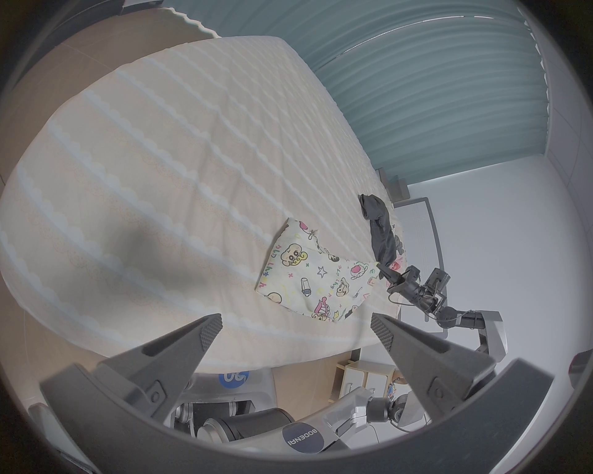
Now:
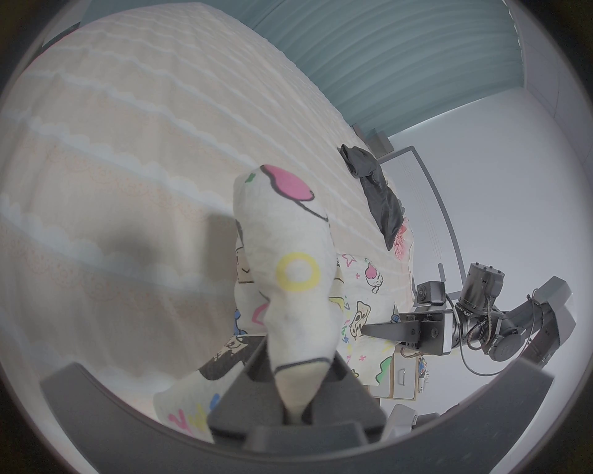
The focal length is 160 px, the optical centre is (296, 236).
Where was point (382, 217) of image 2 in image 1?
[380, 252]
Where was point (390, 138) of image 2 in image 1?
[409, 186]
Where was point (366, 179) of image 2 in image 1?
[374, 221]
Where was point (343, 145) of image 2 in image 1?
[362, 194]
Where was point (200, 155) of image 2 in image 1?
[294, 200]
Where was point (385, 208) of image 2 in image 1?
[383, 246]
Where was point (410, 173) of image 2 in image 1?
[418, 221]
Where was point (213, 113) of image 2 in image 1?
[298, 176]
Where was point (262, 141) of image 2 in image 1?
[316, 194]
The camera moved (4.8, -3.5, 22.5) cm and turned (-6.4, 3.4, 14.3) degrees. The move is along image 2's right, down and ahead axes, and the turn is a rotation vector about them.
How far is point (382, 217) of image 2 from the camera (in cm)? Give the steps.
Same point in image 1: (380, 252)
Lens distortion: too large to triangulate
Depth by eye ≈ 62.4 cm
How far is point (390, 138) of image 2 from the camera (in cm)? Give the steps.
Same point in image 1: (409, 186)
Lens distortion: too large to triangulate
Depth by eye ≈ 150.9 cm
